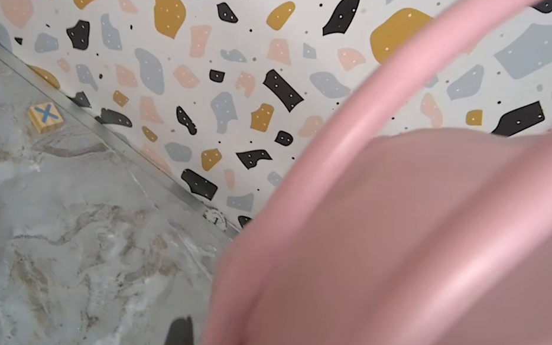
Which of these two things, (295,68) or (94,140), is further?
(94,140)

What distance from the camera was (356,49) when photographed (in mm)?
430

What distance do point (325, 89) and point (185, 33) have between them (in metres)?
0.174

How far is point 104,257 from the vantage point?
429mm

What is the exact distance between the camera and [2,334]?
0.333 m

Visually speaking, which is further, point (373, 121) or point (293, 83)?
point (293, 83)

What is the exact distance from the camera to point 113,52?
465 millimetres

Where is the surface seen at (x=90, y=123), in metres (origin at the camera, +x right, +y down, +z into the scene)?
(-0.258, -0.063, 0.517)

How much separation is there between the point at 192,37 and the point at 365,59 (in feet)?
0.639

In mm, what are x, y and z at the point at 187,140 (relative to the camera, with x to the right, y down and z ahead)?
(-124, -42, 535)

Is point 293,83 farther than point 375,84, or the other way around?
point 293,83

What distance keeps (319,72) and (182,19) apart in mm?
165

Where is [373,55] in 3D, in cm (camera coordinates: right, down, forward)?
(10.1, -11.8, 43.1)

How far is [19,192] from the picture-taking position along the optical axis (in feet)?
1.292

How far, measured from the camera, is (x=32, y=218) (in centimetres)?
39.2

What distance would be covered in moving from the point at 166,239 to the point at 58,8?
300 millimetres

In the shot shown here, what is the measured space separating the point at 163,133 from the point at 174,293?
0.194 metres

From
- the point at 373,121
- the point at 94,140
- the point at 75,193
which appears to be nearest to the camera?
the point at 373,121

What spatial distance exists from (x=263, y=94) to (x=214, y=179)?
0.504ft

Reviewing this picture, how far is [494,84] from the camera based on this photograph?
17.21 inches

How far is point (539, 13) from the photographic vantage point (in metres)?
0.391

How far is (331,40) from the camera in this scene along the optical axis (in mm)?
427

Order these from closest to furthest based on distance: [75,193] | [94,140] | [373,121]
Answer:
[373,121]
[75,193]
[94,140]
